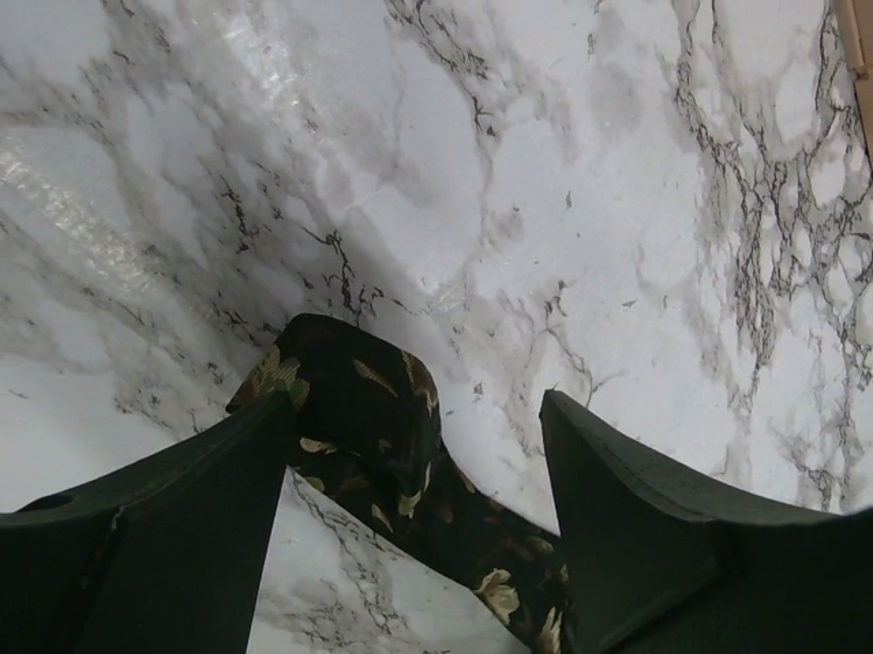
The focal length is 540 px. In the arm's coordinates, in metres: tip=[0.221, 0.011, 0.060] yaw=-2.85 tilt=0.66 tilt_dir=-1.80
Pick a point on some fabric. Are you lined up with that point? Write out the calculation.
Fabric: pixel (371, 450)
Spot straight below the gripper: (398, 378)
Error right in the picture ≈ -0.010 m
Error up in the picture ≈ -0.021 m
Picture right, in the arm's axes = (cos(yaw), sin(yaw)) = (cos(-2.85), sin(-2.85)) = (-0.958, -0.287)
Picture up, in the arm's axes = (-sin(yaw), cos(yaw)) = (0.287, -0.958)
Move = error right × picture right + error up × picture up = -0.010 × (-0.958, -0.287) + (-0.021) × (0.287, -0.958) = (0.004, 0.023) m
New position = tip + move = (0.221, 0.011) + (0.004, 0.023) = (0.225, 0.034) m
Distance to move = √(0.004² + 0.023²) = 0.023 m
Lined up (within 0.02 m)? 0.023 ≥ 0.02, so no
